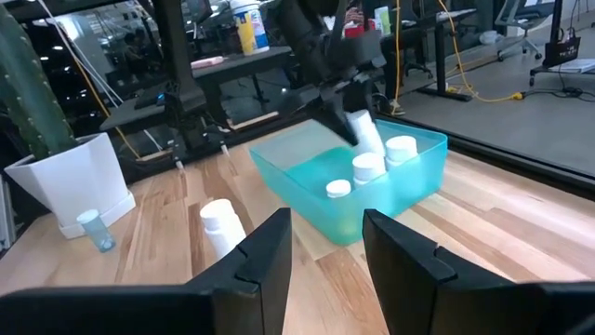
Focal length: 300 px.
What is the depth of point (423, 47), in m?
3.79
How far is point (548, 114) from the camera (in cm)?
249.5
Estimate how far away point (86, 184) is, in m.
0.50
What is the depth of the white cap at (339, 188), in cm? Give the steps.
True span ≈ 2.6 cm
Opposite edges: (326, 188), (350, 188)
Span in pixels = 350 - 326 = 24 px
Depth = focal length * true span / span in pixels = 300 * 2.6 / 24 = 32.5 cm
